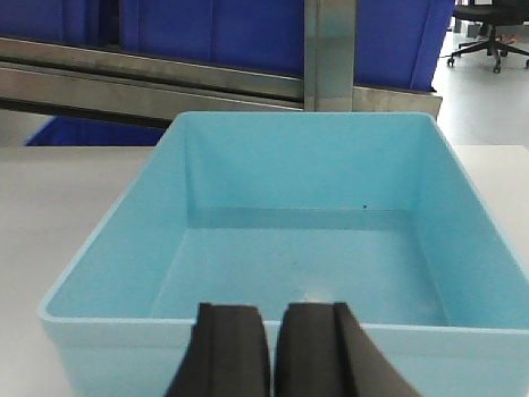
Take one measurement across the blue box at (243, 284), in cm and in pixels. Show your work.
Real size ≈ 24.1 cm
Opposite edges: (53, 289), (527, 277)
Size in the image = sqrt((527 - 53)^2 + (289 - 277)^2) = 474 px
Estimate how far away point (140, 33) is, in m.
0.744
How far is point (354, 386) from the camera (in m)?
0.084
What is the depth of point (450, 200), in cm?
43.1
